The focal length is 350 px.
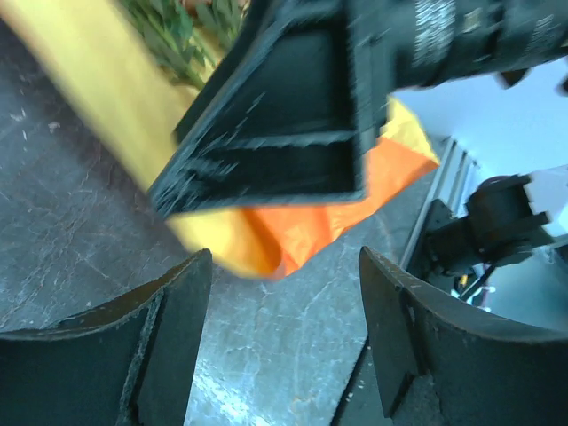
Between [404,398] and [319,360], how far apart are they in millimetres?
248

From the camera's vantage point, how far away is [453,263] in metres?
0.447

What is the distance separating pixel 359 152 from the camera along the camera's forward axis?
118 millimetres

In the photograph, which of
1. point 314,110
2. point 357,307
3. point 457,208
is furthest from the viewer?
point 457,208

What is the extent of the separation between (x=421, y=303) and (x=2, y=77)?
1.194ft

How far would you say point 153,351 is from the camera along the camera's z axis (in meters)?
0.086

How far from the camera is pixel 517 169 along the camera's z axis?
67.4cm

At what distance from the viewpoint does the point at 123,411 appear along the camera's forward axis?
72mm

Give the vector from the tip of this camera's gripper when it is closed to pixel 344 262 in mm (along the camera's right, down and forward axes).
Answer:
(65, 36, 247)

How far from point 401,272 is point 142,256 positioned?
0.231 meters

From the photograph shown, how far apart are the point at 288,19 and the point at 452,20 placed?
8.2 centimetres

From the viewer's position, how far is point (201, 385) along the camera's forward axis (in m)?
0.265

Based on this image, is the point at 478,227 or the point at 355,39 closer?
the point at 355,39

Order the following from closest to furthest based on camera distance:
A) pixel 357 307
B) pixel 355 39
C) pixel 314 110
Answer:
1. pixel 355 39
2. pixel 314 110
3. pixel 357 307

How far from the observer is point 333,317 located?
1.168 ft

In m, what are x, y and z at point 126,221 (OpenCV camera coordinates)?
(-0.136, 0.006, 0.289)

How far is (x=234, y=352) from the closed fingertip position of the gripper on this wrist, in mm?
175

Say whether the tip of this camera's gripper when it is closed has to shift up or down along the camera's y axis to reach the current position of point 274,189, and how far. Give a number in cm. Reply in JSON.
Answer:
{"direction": "up", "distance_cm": 2.8}

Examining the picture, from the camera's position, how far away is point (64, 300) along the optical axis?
0.796 ft

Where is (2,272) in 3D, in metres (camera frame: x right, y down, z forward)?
(-0.193, 0.039, 0.231)

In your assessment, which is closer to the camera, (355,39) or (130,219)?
(355,39)

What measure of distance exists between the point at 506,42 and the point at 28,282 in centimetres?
31.2

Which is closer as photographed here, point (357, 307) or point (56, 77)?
point (56, 77)

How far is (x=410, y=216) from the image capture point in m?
0.500

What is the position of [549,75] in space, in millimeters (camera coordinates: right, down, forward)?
(419, -223, 552)

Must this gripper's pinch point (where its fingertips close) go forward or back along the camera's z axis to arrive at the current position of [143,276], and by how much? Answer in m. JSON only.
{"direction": "forward", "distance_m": 0.128}

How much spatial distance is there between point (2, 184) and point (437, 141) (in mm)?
647
